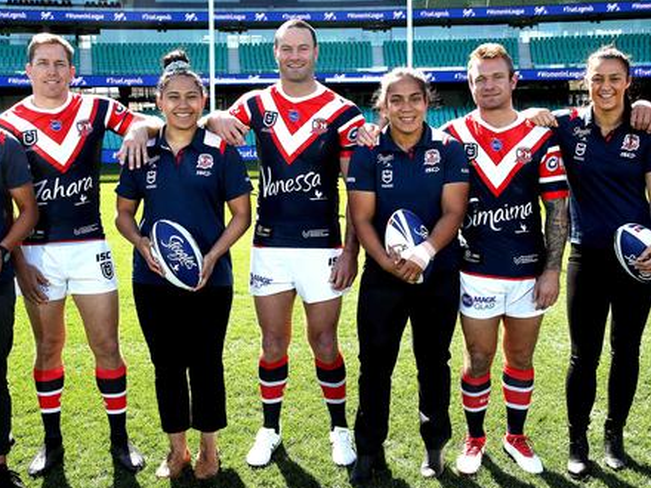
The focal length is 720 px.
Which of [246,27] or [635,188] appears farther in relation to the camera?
[246,27]

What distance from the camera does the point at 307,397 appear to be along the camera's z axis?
4833 mm

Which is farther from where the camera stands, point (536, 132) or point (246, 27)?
point (246, 27)

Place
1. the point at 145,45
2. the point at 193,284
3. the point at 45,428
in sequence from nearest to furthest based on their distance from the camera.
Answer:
1. the point at 193,284
2. the point at 45,428
3. the point at 145,45

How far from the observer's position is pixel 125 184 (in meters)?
3.66

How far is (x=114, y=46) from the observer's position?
32.5 m

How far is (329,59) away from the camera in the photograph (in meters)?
33.1

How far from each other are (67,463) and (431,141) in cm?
256

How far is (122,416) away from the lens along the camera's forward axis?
401 centimetres

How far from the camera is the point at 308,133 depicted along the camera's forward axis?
3927mm

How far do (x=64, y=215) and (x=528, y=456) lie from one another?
109 inches

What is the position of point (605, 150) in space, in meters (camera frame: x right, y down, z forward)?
(1.42, -0.48, 3.61)

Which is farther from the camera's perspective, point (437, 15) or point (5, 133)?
point (437, 15)

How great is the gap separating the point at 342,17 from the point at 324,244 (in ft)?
103

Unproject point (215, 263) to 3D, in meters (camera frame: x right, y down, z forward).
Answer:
(-0.54, 0.10, 3.57)

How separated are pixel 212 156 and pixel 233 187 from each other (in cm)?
18

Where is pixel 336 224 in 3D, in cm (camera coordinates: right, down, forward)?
(6, -11, 405)

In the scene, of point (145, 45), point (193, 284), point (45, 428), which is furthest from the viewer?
point (145, 45)

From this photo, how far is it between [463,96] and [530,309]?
31.1 metres

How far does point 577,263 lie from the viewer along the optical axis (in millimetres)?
3713

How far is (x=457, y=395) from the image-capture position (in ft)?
15.8

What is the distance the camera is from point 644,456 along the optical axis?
3.87 m

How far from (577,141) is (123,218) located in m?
2.35
